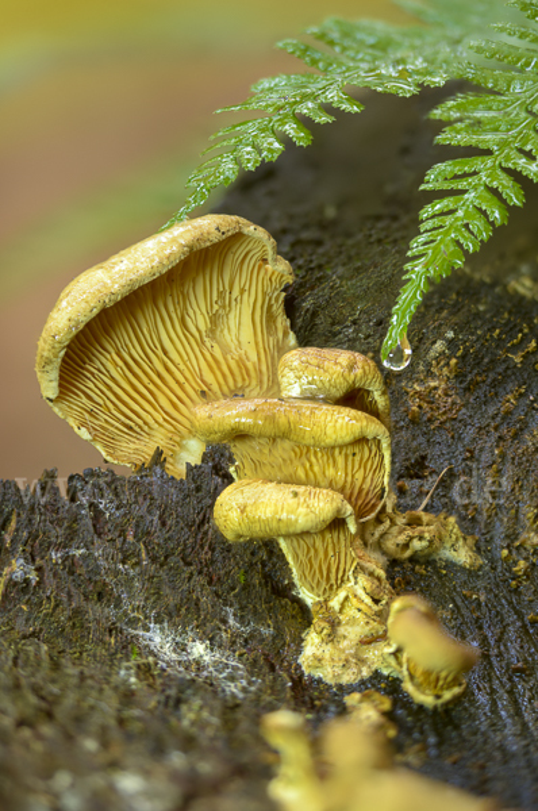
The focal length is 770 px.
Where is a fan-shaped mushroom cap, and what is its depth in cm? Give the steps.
Pixel: (166, 337)
Endpoints: (64, 418), (275, 248)
Size in pixels = √((275 - 64)² + (418 - 248)²) = 271 px
Actual size ≈ 5.1 cm
Distance = focal length × actual size / size in pixels = 770 × 5.1 / 271 = 14.5 cm
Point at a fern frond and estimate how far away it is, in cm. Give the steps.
Pixel: (326, 87)
Endpoints: (164, 227), (464, 27)
Size in pixels = √((464 - 164)² + (227 - 27)²) = 361 px
Actual size ≈ 6.8 cm
Distance = focal length × actual size / size in pixels = 770 × 6.8 / 361 = 14.5 cm
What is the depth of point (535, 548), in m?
0.138
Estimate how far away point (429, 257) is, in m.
0.127
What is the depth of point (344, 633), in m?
0.125
